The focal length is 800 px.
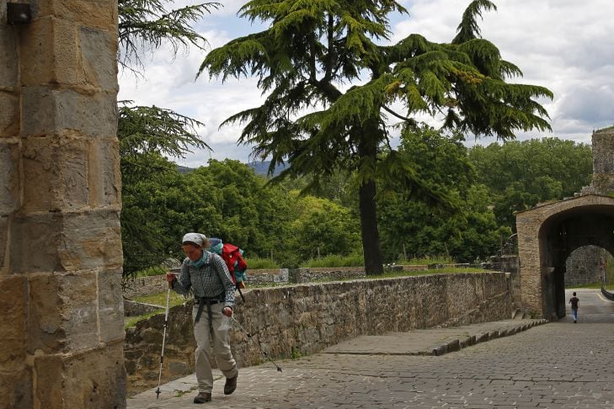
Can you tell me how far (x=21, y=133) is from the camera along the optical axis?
5757mm

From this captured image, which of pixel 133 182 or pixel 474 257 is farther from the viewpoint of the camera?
pixel 474 257

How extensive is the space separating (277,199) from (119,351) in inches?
1686

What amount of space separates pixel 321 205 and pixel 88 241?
178 ft

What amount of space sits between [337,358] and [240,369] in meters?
1.74

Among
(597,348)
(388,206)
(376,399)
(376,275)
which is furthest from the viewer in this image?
(388,206)

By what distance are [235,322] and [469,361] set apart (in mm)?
3191

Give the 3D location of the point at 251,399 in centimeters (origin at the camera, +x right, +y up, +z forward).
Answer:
(-47, -166, 696)

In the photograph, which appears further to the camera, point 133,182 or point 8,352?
point 133,182

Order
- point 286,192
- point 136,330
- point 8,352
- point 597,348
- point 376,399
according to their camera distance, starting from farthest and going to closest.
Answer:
point 286,192 > point 597,348 > point 136,330 > point 376,399 > point 8,352

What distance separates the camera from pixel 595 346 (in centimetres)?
1386

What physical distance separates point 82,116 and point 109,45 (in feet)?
2.07

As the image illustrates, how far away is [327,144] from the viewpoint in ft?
65.1

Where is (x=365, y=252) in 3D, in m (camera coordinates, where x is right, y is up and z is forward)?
(1.55, -1.24, 20.96)

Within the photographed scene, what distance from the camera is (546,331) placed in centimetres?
1960

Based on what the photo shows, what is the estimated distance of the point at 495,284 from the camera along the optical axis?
27.0 meters

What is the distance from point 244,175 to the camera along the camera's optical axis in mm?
48305

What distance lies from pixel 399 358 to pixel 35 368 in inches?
227

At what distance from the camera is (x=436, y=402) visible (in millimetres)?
6653

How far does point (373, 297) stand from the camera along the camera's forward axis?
14.6 meters

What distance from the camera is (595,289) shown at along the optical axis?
2225 inches

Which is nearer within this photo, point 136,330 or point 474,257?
point 136,330

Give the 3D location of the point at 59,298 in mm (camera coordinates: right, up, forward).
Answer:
(-1692, -640, 5653)
